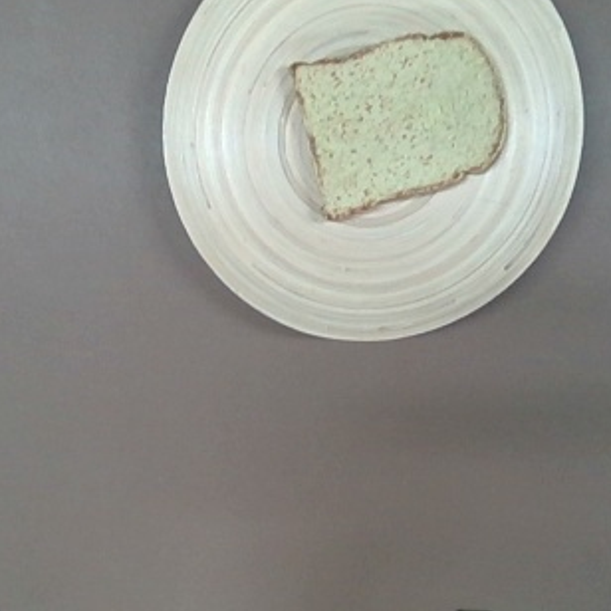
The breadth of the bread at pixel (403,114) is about 142 mm.
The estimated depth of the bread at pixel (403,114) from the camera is 561 mm.
